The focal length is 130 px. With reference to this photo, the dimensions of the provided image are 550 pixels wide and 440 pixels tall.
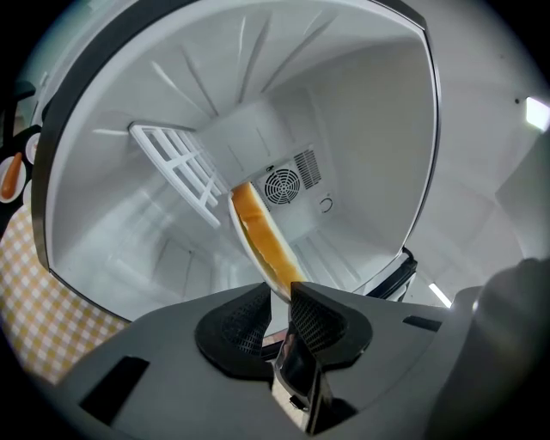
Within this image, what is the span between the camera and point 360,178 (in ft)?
0.727

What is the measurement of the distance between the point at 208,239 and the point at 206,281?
0.323 ft

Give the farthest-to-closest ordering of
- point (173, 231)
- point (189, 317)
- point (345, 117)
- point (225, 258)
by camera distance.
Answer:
point (225, 258) > point (173, 231) > point (345, 117) > point (189, 317)

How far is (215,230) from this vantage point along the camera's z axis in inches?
11.28

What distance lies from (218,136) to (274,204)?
177mm

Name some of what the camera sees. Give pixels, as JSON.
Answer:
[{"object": "bread", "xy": [262, 236]}]

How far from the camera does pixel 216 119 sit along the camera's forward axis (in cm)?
16.3

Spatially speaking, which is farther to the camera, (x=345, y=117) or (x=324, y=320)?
(x=345, y=117)

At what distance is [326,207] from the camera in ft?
1.168

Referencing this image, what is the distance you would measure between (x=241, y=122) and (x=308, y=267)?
1.109 feet

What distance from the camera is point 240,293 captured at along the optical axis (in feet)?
0.257

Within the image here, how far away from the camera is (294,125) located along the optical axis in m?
0.215

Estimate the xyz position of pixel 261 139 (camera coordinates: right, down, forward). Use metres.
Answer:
(-0.030, -0.146, 0.213)

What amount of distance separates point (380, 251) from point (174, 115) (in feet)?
1.302

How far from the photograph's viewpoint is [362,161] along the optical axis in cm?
19.2

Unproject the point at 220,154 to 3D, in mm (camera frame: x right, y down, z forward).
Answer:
(-102, -115, 204)

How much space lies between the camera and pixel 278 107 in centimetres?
18.9

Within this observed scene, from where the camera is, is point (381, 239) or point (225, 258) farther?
point (225, 258)
